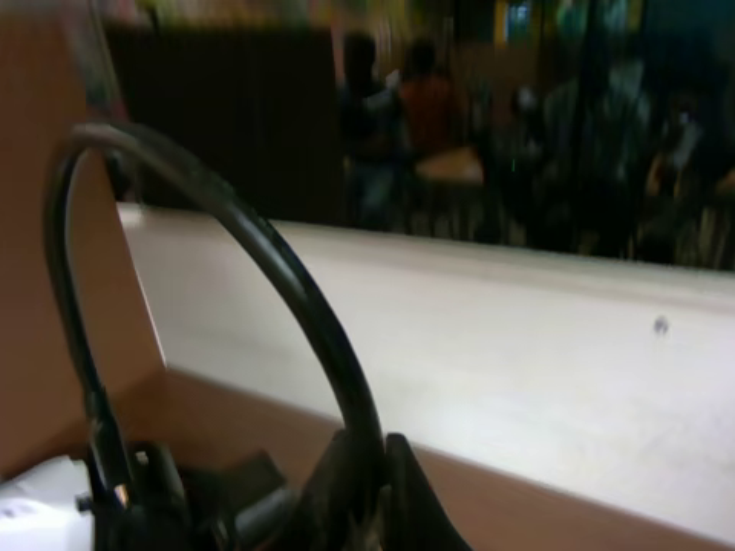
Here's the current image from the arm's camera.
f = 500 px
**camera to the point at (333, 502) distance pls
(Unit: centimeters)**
Its depth is about 6.6 centimeters.

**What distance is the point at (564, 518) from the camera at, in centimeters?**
77.0 centimeters, roughly.

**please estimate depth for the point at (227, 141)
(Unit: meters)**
The point at (227, 141) sits about 0.996 meters away.

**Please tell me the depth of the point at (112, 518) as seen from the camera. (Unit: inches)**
Approximately 12.9 inches.

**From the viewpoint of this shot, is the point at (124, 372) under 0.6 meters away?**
no

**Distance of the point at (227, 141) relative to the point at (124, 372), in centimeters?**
Roughly 60.0 centimeters.

